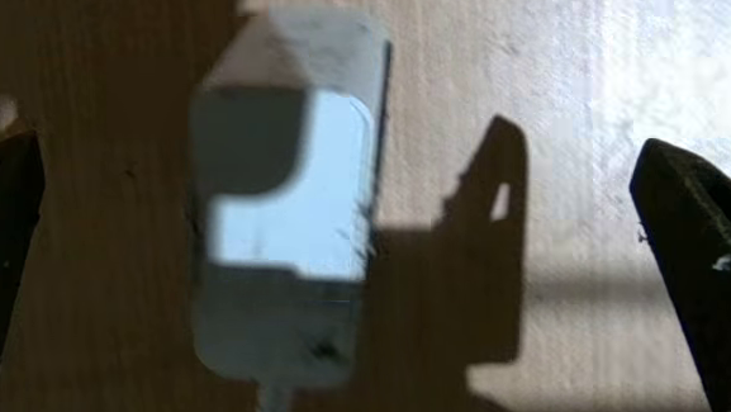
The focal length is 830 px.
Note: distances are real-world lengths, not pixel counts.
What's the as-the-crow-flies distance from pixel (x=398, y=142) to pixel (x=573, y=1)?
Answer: 4.6cm.
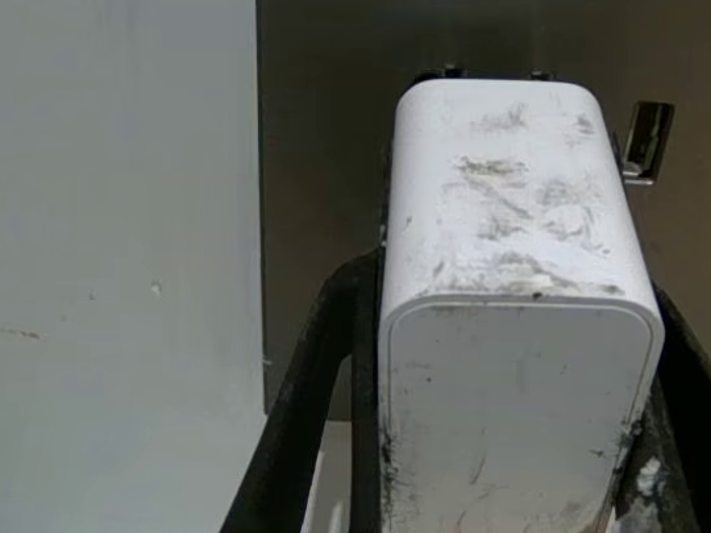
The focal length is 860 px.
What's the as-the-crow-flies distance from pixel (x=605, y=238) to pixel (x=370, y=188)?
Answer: 4.9cm.
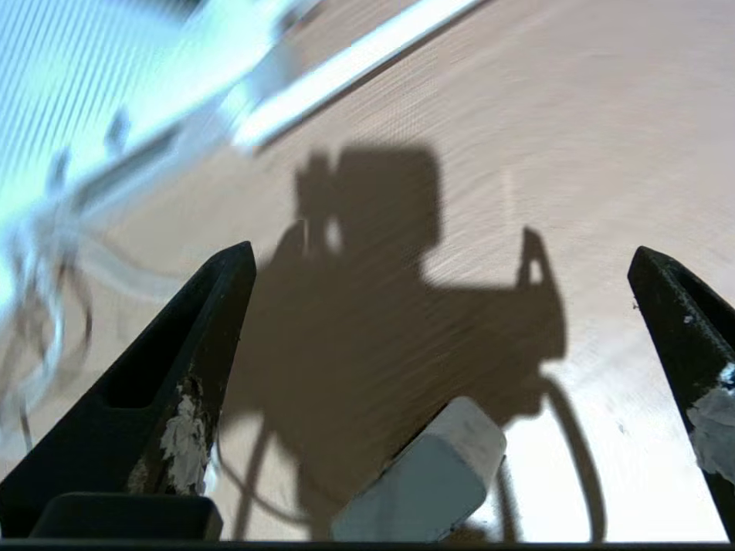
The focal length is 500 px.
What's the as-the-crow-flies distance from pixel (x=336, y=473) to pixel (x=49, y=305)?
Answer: 16.0cm.
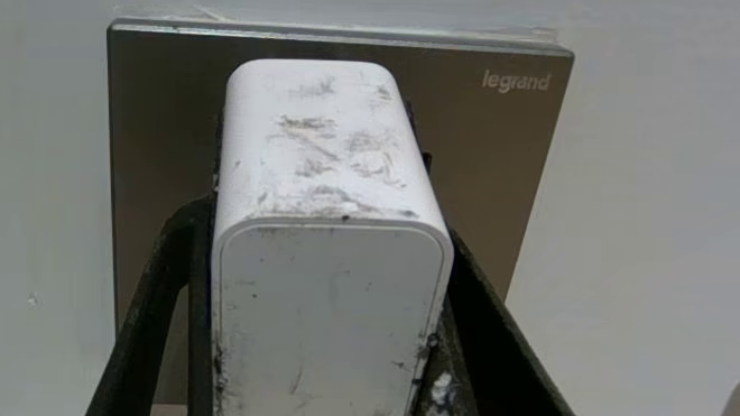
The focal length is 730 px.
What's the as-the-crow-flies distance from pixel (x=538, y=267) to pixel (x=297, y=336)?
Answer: 8.8cm.
